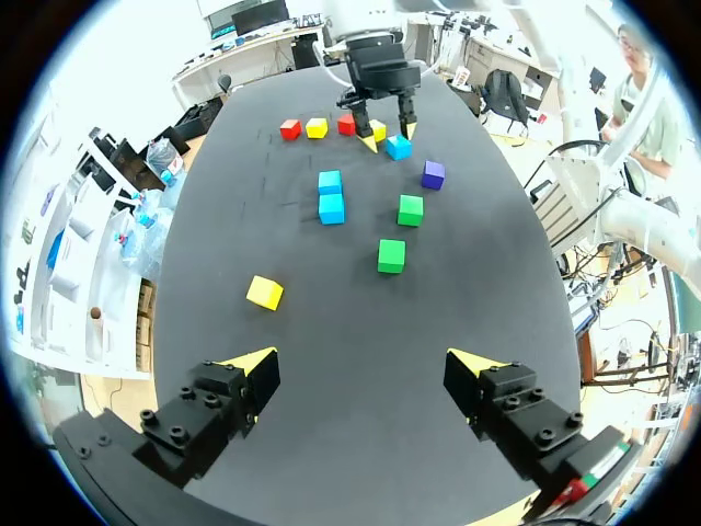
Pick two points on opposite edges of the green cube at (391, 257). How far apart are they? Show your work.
Actual span: about 3.7 cm
Edges: (390, 272), (393, 240)
Span in pixels = sqrt((393 - 390)^2 + (272 - 240)^2) = 32 px
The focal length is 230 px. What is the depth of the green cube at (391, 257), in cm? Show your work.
Distance from the camera = focal length * actual span / span in pixels = 230 * 3.7 / 32 = 26.6 cm
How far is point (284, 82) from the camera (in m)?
0.520
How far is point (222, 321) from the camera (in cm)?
26.9
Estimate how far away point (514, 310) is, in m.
0.260
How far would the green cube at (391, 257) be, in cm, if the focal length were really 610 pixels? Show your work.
Distance from the camera = focal length * actual span / span in pixels = 610 * 3.7 / 32 = 70.5 cm
